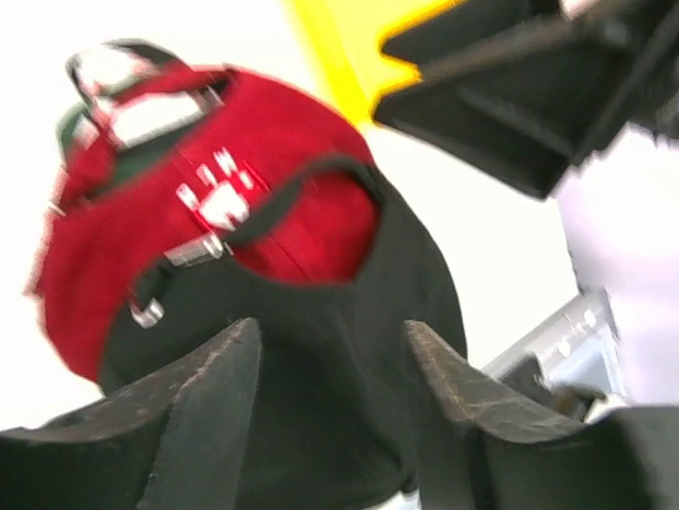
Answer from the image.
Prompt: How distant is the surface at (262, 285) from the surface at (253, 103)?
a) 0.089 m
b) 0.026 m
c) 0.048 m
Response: a

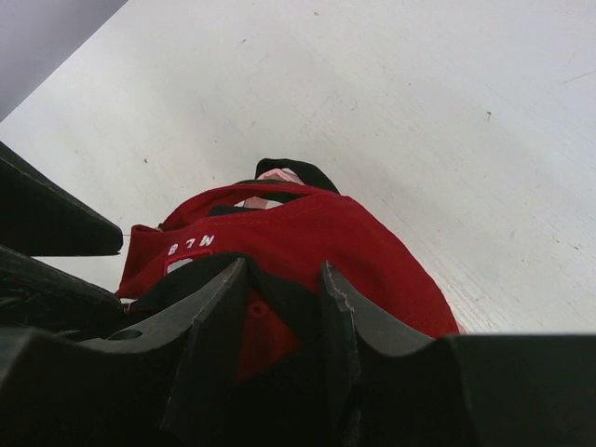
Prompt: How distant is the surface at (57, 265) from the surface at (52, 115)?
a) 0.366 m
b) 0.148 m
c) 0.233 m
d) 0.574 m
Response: c

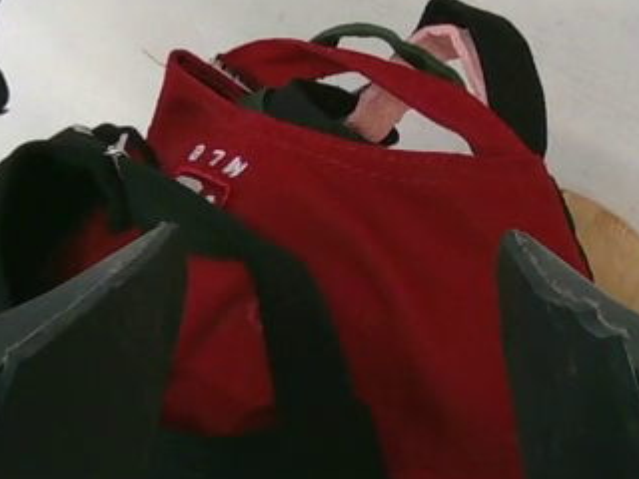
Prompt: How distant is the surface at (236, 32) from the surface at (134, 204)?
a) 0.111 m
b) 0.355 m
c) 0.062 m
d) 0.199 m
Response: b

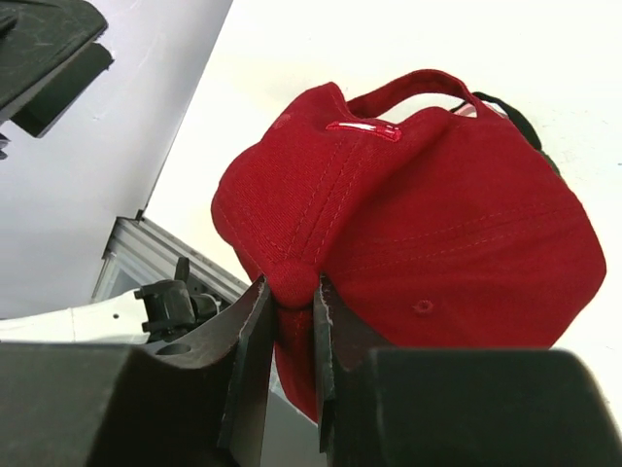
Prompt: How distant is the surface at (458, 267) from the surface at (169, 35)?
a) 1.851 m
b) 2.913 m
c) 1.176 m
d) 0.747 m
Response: d

